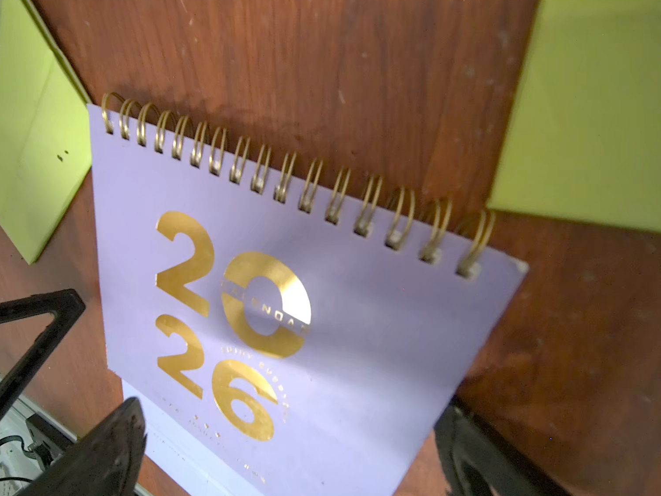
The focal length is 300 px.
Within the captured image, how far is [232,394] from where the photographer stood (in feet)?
0.412

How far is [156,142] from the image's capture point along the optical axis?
102mm

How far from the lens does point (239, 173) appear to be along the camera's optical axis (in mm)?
94

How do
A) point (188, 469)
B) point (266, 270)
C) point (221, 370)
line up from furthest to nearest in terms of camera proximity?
point (188, 469), point (221, 370), point (266, 270)

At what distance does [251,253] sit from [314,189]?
32 millimetres

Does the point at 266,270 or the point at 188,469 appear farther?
the point at 188,469

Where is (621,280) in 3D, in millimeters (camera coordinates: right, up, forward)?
(64, -7, 75)

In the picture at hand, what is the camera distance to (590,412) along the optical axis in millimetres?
85

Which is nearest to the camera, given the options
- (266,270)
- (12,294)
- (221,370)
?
(266,270)

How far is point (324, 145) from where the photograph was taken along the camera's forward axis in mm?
88

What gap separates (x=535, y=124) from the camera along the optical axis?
70 millimetres

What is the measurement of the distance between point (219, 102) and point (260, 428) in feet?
0.402

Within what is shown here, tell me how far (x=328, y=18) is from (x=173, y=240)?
89 millimetres

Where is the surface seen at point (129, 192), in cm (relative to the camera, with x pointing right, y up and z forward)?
(-8.5, 2.2, 11.5)

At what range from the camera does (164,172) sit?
0.343 ft

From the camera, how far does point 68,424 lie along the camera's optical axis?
0.809 feet

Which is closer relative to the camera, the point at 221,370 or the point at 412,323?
the point at 412,323

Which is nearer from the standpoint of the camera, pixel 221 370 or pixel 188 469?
pixel 221 370

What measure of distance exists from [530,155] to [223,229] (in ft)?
0.292

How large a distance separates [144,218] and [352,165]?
0.089m

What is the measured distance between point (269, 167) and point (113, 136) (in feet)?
0.242

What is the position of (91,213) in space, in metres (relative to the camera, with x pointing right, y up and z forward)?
(-0.125, 0.017, 0.139)

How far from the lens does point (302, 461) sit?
121mm
